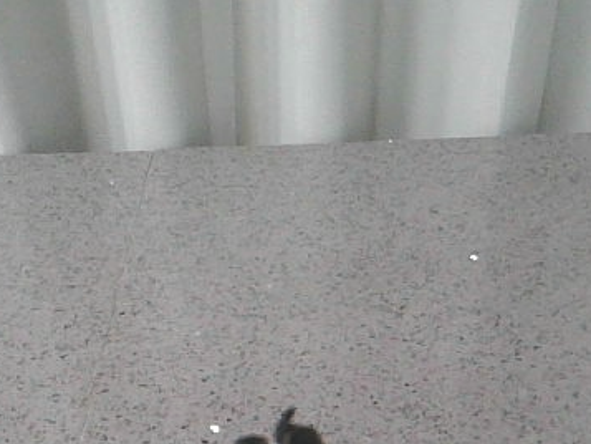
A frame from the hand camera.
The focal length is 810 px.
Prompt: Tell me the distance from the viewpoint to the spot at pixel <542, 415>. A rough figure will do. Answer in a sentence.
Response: In camera coordinates, the spot at pixel <542, 415> has a depth of 39 centimeters.

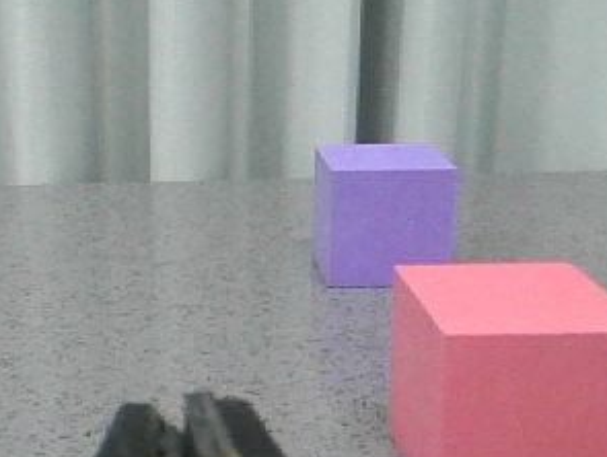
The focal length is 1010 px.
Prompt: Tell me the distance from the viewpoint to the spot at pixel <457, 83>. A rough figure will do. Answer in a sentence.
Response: In camera coordinates, the spot at pixel <457, 83> has a depth of 75 centimeters.

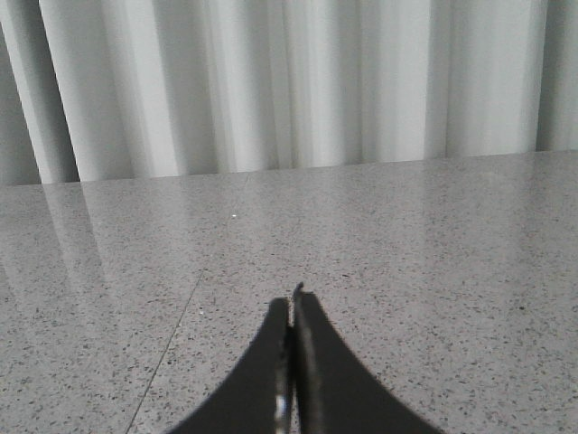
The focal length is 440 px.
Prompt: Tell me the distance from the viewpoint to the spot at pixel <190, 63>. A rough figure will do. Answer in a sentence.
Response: In camera coordinates, the spot at pixel <190, 63> has a depth of 68 centimeters.

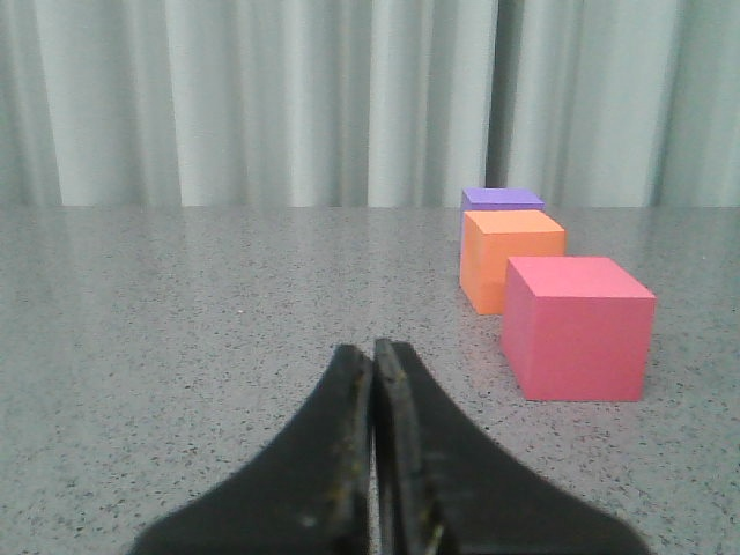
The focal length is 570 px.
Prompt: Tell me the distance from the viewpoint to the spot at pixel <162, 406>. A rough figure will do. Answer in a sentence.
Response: In camera coordinates, the spot at pixel <162, 406> has a depth of 29 centimeters.

